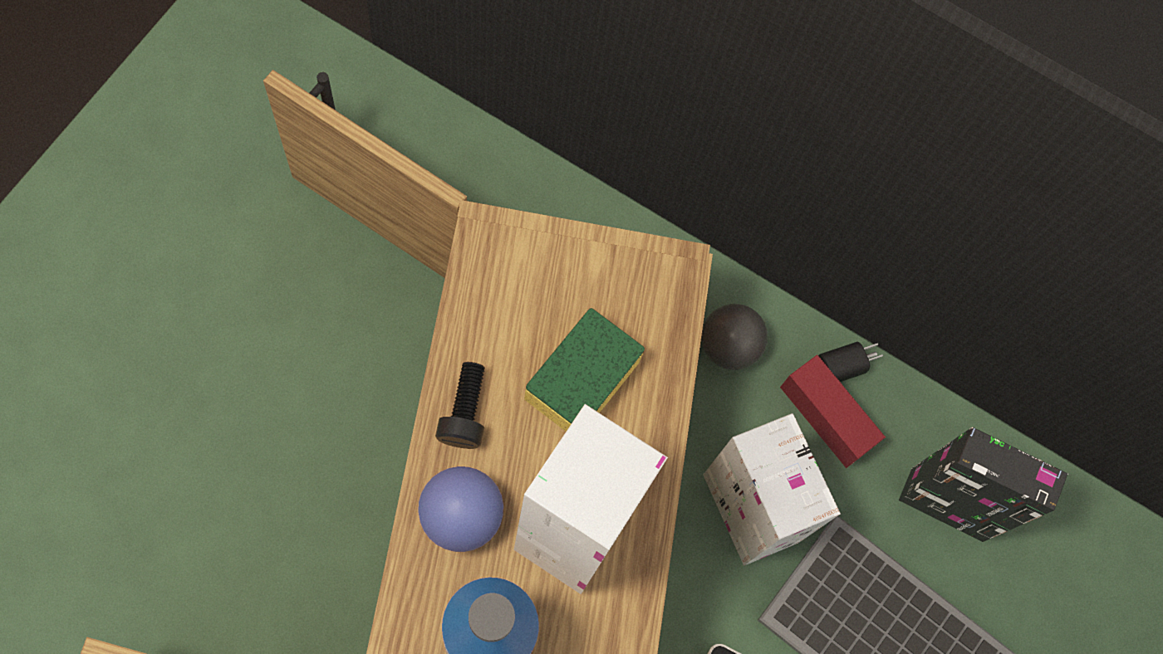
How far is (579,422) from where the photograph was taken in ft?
2.832

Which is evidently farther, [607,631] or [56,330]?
[56,330]

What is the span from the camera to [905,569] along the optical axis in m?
1.279

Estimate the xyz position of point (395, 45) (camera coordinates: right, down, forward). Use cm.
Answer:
(-28.3, -42.9, 200.4)

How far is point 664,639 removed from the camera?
125.3cm

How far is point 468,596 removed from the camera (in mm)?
894

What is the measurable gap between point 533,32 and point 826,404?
2.325 ft

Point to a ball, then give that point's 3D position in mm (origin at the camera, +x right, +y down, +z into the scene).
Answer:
(460, 509), at (-92, 139, 1003)

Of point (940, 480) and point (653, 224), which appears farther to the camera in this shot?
point (653, 224)

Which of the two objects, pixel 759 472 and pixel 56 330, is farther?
pixel 56 330

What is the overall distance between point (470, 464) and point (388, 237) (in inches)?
13.85

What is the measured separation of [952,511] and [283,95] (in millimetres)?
738

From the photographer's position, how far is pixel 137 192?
1354 millimetres

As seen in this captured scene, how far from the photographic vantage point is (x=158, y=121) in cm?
138.1

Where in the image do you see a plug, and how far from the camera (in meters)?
[849,360], 1.325 meters

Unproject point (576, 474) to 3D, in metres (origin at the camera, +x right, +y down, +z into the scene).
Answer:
(-0.003, 0.095, 0.852)

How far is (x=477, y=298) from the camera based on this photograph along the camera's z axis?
1.128 meters

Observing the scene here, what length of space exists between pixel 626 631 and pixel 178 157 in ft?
2.288

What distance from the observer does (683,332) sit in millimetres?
1132
